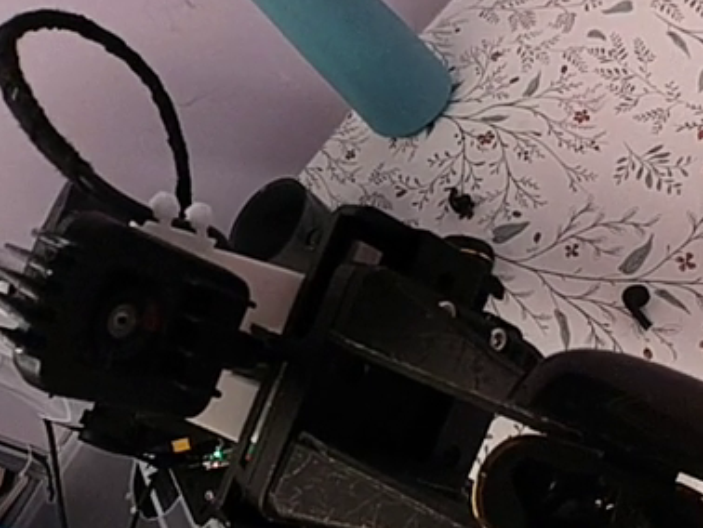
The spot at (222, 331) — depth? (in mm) About 137 millimetres.
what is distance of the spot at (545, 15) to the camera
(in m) The camera is 0.580 metres from the spot at (545, 15).
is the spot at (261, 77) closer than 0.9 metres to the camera Yep
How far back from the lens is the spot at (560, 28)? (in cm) I'd estimate 55.9 centimetres.
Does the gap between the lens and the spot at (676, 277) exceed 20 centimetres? Yep
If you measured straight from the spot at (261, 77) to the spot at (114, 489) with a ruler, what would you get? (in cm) 49.5 centimetres or so.
